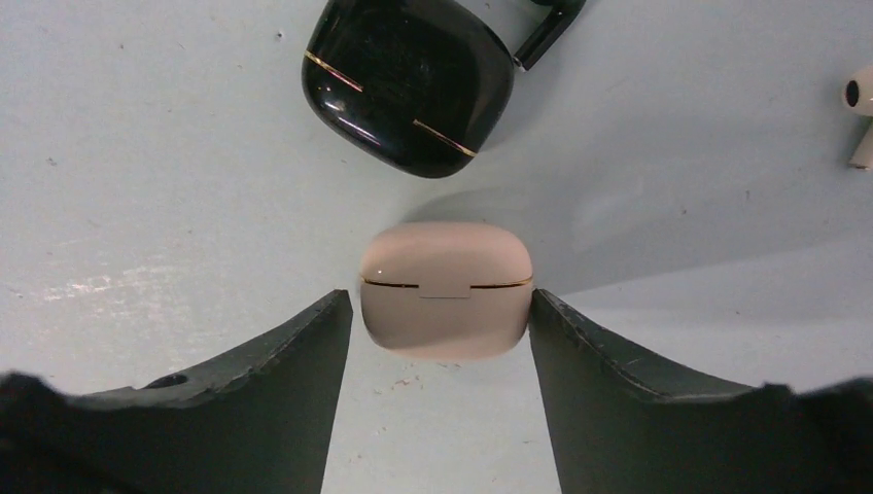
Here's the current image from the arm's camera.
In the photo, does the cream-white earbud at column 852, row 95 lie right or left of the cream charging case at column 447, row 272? right
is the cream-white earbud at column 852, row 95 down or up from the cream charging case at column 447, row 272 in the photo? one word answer up
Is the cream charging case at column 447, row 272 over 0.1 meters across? no
